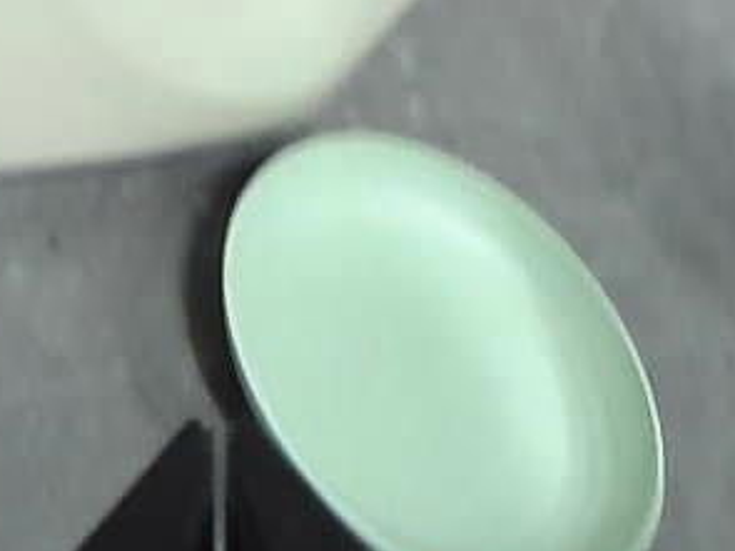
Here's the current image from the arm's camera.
Relative to the camera, the plate at (439, 365) sits at a depth of 18.8 in.
The vector from pixel (681, 150) to the plate at (439, 365) has a length of 11.4 in.
From the viewpoint of this photo, pixel (345, 450) is 16.5 in away.
Between pixel (108, 66) and pixel (307, 215), the nearer to the camera turns out to be pixel (108, 66).
